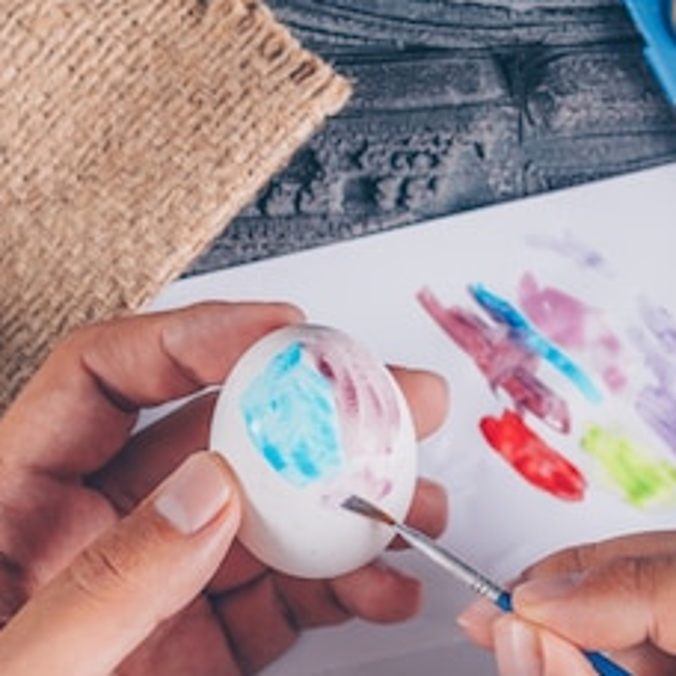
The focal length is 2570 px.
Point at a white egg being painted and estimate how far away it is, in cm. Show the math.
Position in the image: (315, 449)
Edge pixels: (300, 327), (330, 576)
Size in the image = sqrt((330 - 300)**2 + (576 - 327)**2) = 251 px
Real size ~ 4.9 cm
Distance from the camera = focal length * real size / size in the image = 2570 * 4.9 / 251 = 50.2 cm
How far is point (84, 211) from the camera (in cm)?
58.9
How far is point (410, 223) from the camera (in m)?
0.600
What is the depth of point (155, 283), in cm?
59.0
